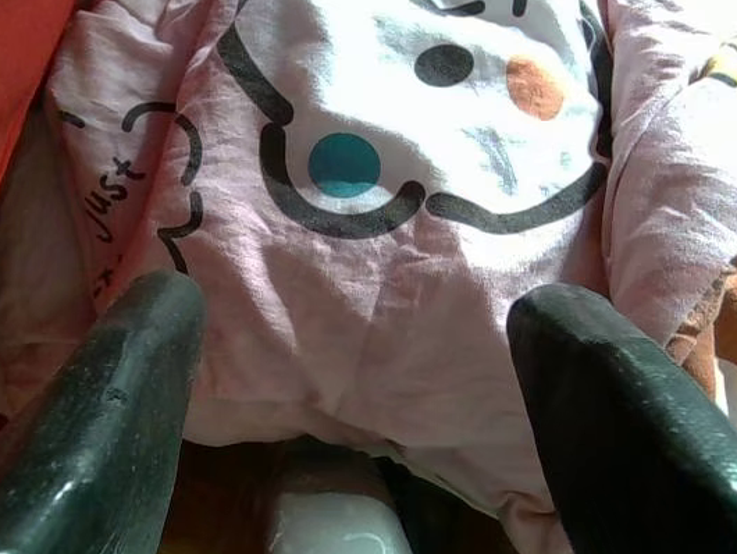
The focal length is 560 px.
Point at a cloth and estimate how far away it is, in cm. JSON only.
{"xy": [376, 141], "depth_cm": 21.5}
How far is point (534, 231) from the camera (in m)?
0.22
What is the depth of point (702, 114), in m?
0.20
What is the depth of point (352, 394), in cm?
23.8
